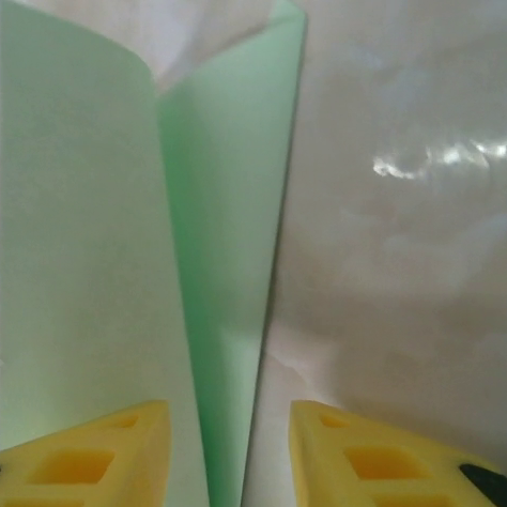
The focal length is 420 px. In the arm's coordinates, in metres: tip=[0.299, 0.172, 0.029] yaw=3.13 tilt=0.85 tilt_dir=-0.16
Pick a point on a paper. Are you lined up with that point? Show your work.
Paper: pixel (73, 267)
Spot straight below the gripper: (292, 382)
Error right in the image ≈ -0.023 m
Error up in the image ≈ 0.035 m
Image right, in the arm's axes = (cos(yaw), sin(yaw)) = (cos(3.13), sin(3.13)) = (-1.000, 0.012)
Image up, in the arm's axes = (-sin(yaw), cos(yaw)) = (-0.012, -1.000)
Move = error right × image right + error up × image up = -0.023 × (-1.000, 0.012) + 0.035 × (-0.012, -1.000) = (0.023, -0.035) m
New position = tip + move = (0.299, 0.172) + (0.023, -0.035) = (0.322, 0.137) m
Length of the move = √(0.023² + (-0.035)²) = 0.042 m
Lined up (within 0.02 m)? 0.042 ≥ 0.02, so no
